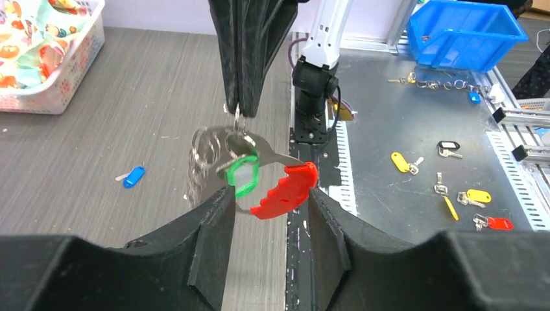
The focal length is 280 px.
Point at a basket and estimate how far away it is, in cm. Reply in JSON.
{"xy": [45, 100], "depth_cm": 55.0}
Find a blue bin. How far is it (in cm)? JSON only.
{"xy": [463, 34], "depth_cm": 68.4}
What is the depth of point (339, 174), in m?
0.565
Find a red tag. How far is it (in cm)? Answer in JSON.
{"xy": [499, 223], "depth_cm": 52.1}
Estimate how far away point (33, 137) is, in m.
0.573
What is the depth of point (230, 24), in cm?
12.1
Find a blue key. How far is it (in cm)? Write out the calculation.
Position in the image: (138, 172)
Edges: (125, 186), (142, 167)
Apparent span = √((142 − 125)² + (186 − 167)²) = 25 px
Actual span ≈ 4.7 cm
Distance = focal length × actual span ÷ apparent span = 280 × 4.7 ÷ 25 = 52.6 cm
